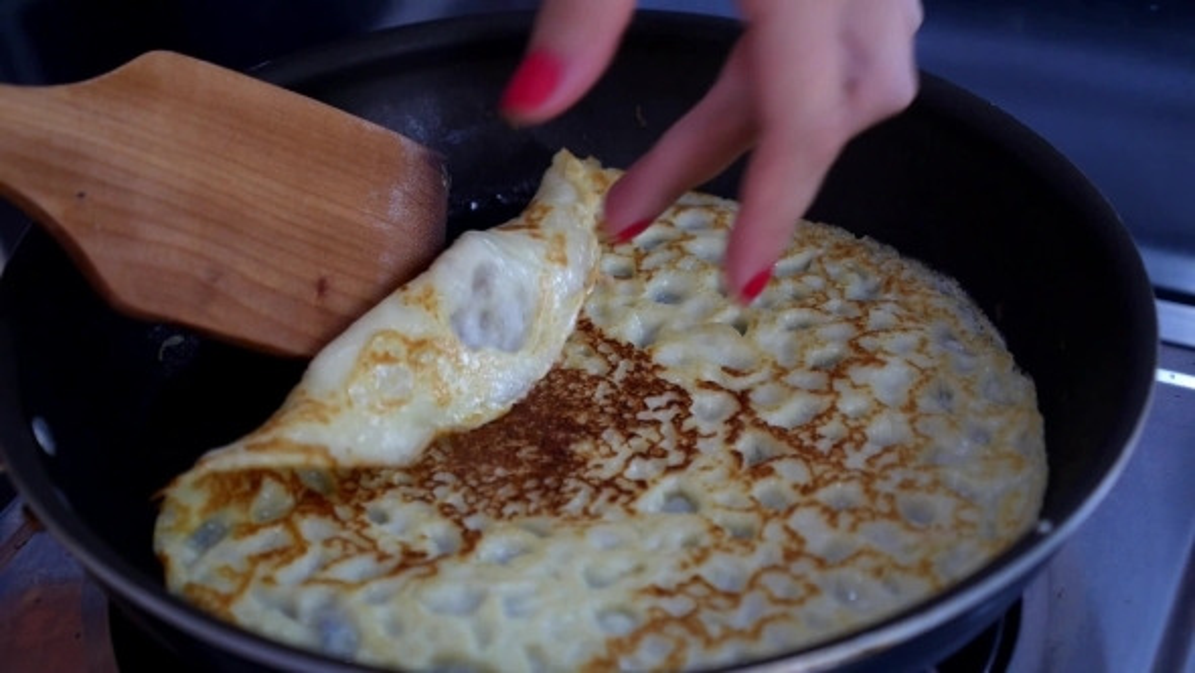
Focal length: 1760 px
[request] In this image, which is closer: the surface at x=264, y=449 or the surface at x=1003, y=284?
[reply] The surface at x=264, y=449
[request] What's the depth to the crepe located at x=440, y=343 (centimeters)?
[reply] Around 42.4 centimeters
[request] Depth estimate for the surface at x=55, y=578, please. In centimeters, please.
[reply] Around 43.1 centimeters
[request] From this vantage point, how far off is the surface at x=124, y=475 (centimeters)?
[reply] Around 42.5 centimeters
[request] In three-dimensional space, how far apart are the surface at x=1003, y=284 and the crepe located at x=440, y=343 (centimeters)?
[reply] Around 14.7 centimeters
